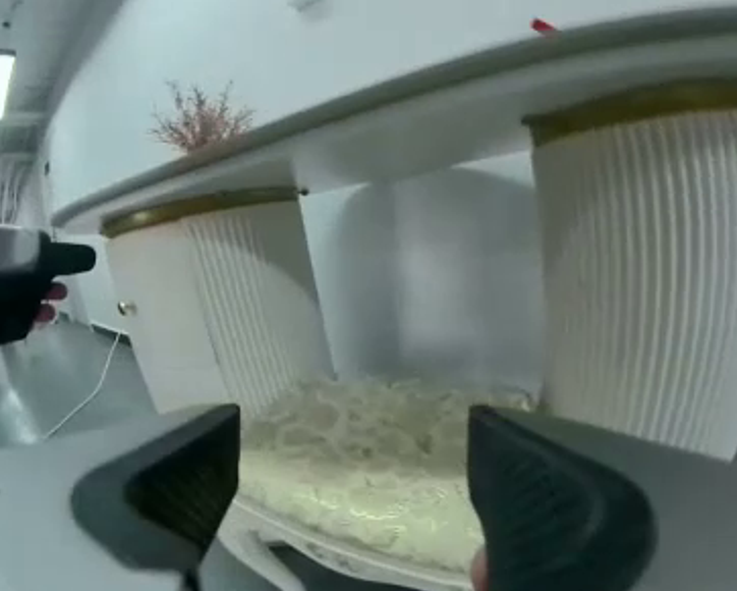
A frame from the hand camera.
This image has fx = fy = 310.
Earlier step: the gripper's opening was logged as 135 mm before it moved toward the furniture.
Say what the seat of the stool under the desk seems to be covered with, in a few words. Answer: Shiny patterned fabric
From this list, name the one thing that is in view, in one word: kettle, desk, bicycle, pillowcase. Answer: Desk
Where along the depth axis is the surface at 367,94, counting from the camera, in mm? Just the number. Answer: 190
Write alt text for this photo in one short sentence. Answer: A gripper's two dark jaws reach toward a patterned stool tucked under a white desk with fluted sides and gold trim.
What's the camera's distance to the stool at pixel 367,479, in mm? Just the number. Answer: 277
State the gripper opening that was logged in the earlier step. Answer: The gripper opening was logged as 135 mm.
